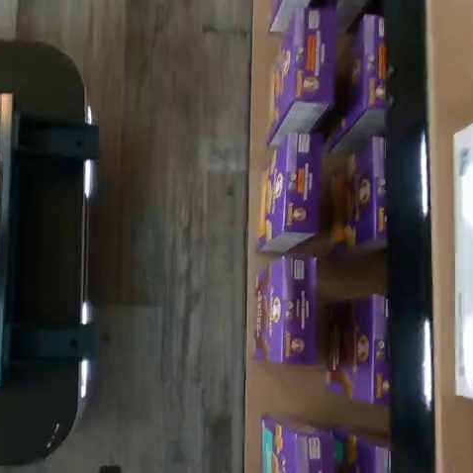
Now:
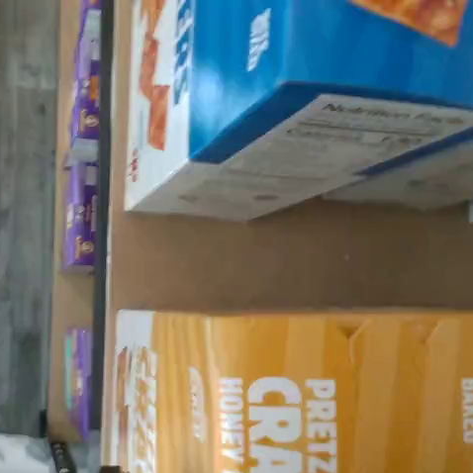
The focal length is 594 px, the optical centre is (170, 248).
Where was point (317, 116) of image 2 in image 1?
out of view
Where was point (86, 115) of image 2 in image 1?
[294, 208]
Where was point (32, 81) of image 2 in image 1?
[221, 164]
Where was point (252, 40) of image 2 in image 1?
out of view
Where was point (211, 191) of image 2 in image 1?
out of view
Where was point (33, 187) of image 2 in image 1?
[223, 268]
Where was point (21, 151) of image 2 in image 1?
[211, 233]
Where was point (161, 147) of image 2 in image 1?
out of view
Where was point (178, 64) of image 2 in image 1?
out of view
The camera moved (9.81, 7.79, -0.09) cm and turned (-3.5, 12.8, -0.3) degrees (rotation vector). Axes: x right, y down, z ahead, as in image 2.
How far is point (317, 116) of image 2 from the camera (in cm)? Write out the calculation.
Same point in image 1: out of view, so can't triangulate
Depth by eye ≈ 15.2 cm
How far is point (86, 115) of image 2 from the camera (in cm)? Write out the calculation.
Same point in image 1: (294, 208)
Lens distortion: small
With the camera's turn undone = (294, 208) rotated by (3.5, -12.8, 0.3) degrees = (160, 173)
Parallax in x = 160 - 86 = 74 px
Pixels from centre = 160 - 170 = -10 px
Depth = (focal length · move right - pixels from centre · move ahead) / parallax = (594 · 9.81 - (-10) · (-0.09)) / 74 = (5827.14 - 0.9) / 74 = 5826.24 / 74 = 78.7 cm
